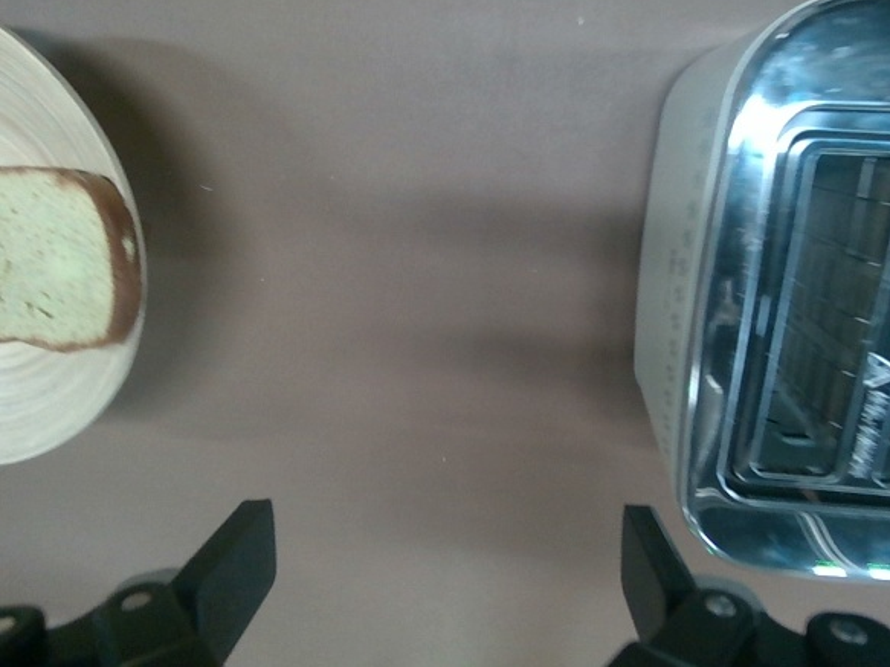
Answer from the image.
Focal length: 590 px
Prompt: Would cropping away the right half of this picture keep the toaster in view?
(A) yes (B) no
Response: B

Prompt: If the camera rolled a full turn around its lens axis, which side of the image would the large round light-tan wooden plate at (54, 394) be on, left or right?
(A) left (B) right
Response: A

Prompt: Which side of the toaster is its far side from the gripper, left or right, as the camera sees it?
(A) right (B) left
Response: A

